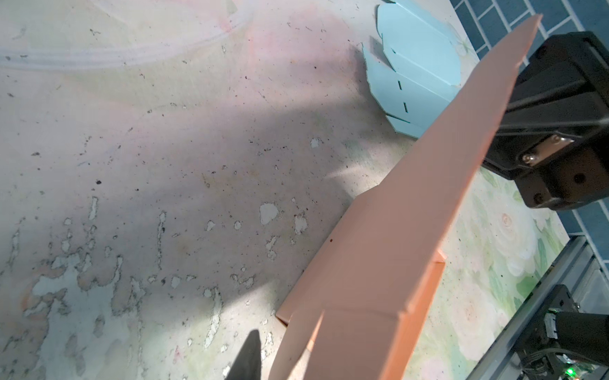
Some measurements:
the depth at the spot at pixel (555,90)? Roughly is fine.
It's roughly 160 mm from the lens.
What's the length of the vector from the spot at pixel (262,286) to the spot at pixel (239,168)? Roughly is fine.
Just about 105 mm.
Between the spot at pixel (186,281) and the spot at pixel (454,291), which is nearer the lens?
Should be the spot at pixel (186,281).
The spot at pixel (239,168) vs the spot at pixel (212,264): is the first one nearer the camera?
No.
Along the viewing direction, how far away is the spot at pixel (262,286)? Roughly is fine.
I'd say 202 mm.
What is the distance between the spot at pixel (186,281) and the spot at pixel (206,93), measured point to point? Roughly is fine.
Somewhere around 168 mm.
